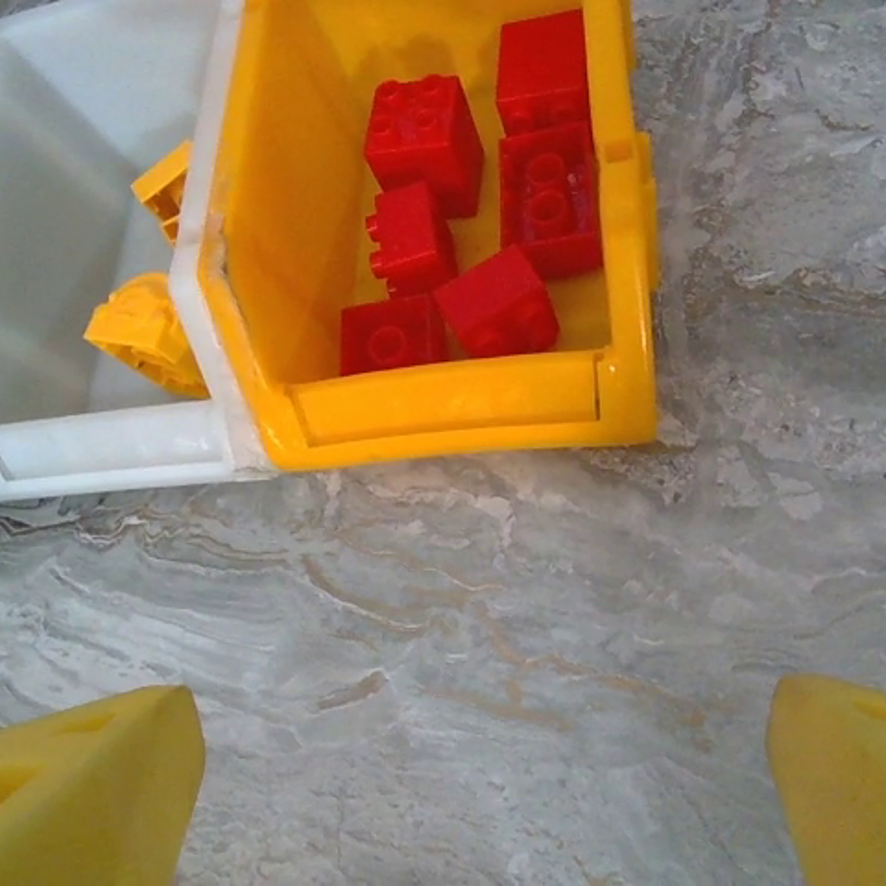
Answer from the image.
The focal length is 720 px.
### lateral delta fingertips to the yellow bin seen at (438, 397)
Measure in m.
0.012 m to the left

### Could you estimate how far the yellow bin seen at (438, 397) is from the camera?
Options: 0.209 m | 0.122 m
0.209 m

